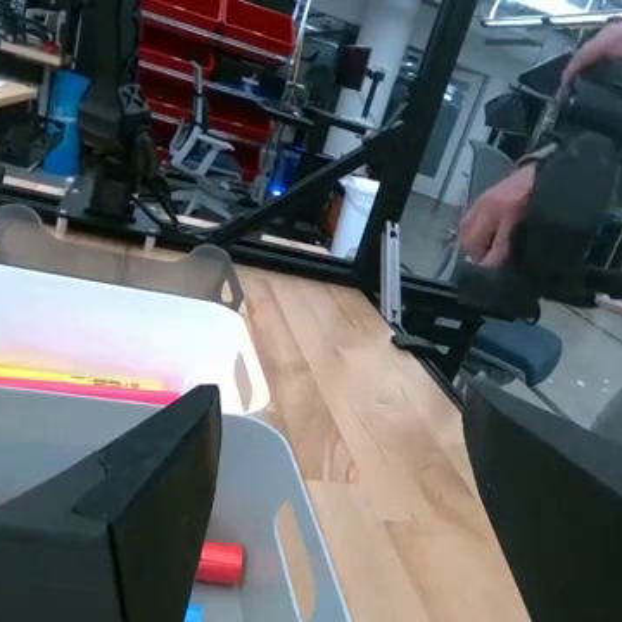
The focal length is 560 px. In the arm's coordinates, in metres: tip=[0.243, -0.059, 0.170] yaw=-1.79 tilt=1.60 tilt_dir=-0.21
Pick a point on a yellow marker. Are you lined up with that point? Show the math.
Yellow marker: pixel (21, 372)
Where the gripper would land if lowered straight down: below the picture
Offset right in the picture ≈ -0.159 m
Offset up in the picture ≈ 0.249 m
Picture right, in the arm's axes = (cos(yaw), sin(yaw)) = (cos(-1.79), sin(-1.79)) = (-0.217, -0.976)
Picture up, in the arm's axes = (-sin(yaw), cos(yaw)) = (0.976, -0.217)
Move = offset right × picture right + offset up × picture up = -0.159 × (-0.217, -0.976) + 0.249 × (0.976, -0.217) = (0.278, 0.101) m
Target = tip + move = (0.243, -0.059) + (0.278, 0.101) = (0.521, 0.042) m
Distance to move = √(0.278² + 0.101²) = 0.296 m
Lined up (within 0.02 m)? 0.296 ≥ 0.02, so no
